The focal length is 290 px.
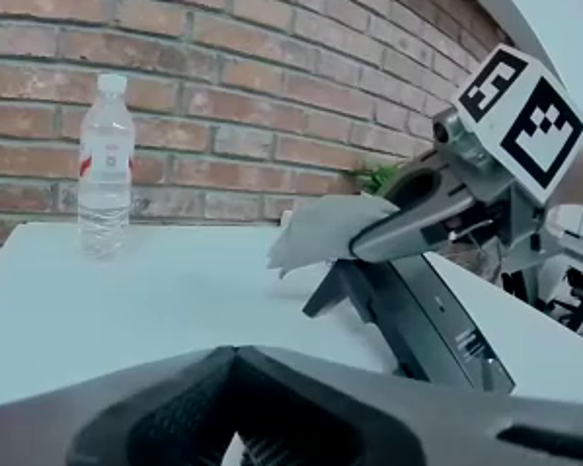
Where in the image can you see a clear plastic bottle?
[106,166]

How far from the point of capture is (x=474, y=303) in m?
0.47

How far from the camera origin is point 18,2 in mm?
222

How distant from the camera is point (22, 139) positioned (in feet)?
0.99

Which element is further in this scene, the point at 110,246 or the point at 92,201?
the point at 110,246

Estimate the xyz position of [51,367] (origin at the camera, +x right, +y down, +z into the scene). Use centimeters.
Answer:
(-17.8, 11.1, 17.2)

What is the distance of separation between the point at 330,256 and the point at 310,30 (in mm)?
449

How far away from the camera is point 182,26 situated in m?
0.36

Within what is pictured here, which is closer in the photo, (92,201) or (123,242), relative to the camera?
(92,201)

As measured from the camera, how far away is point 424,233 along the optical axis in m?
0.22

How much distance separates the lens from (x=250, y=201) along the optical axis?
0.55m

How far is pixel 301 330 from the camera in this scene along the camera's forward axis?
31.8 centimetres

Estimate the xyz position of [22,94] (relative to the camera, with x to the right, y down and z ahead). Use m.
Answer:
(-0.372, -0.193, 0.278)

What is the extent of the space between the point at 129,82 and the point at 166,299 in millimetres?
321

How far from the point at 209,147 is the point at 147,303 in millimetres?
289

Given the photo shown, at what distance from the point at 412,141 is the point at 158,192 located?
2.077 feet

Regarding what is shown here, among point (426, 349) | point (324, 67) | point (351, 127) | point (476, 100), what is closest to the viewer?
point (476, 100)

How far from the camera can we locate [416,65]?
2.148 feet
